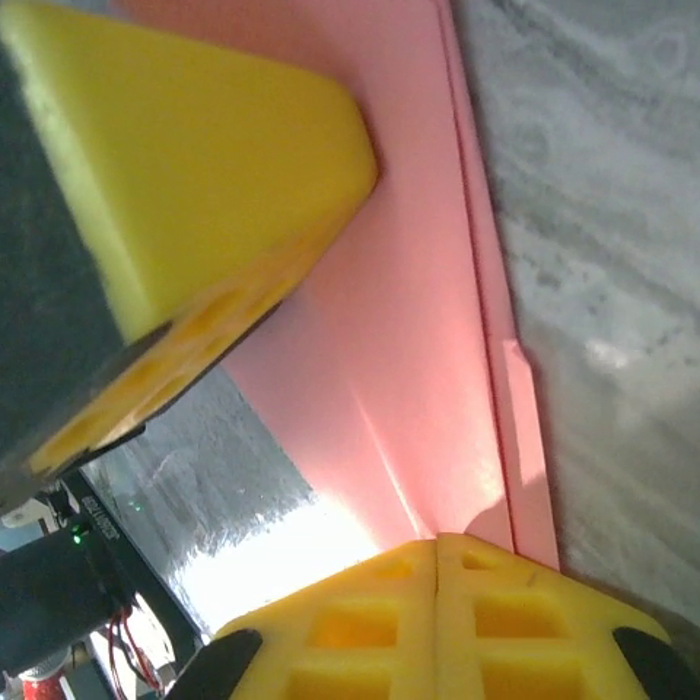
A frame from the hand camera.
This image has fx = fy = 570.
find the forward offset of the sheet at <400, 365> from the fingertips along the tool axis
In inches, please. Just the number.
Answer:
0.5
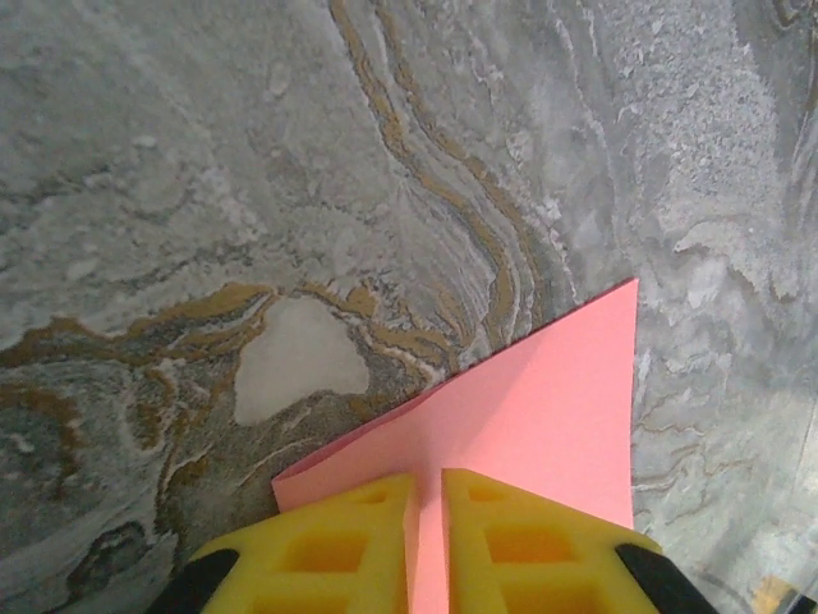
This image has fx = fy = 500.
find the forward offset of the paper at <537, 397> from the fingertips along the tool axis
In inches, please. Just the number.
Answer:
0.9
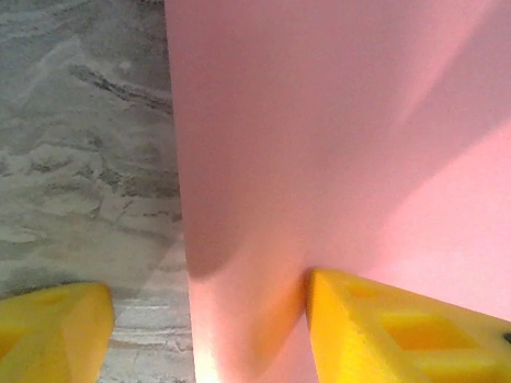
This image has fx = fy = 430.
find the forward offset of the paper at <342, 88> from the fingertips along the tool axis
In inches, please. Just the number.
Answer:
0.4
